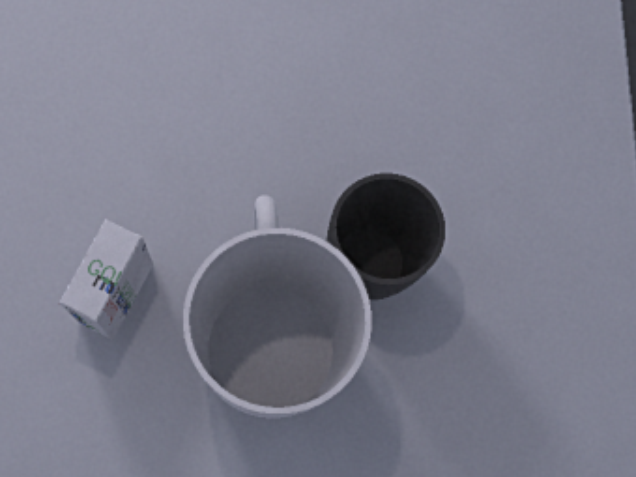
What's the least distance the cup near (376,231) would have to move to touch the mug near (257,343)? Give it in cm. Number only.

0.6

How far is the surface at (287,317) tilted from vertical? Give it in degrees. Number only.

90

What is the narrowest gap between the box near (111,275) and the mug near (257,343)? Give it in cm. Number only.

4.0

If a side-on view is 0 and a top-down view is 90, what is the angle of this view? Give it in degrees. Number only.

75

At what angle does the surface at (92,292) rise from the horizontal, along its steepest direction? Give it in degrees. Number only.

0

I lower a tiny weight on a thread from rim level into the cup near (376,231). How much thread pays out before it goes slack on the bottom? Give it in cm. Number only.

7.6

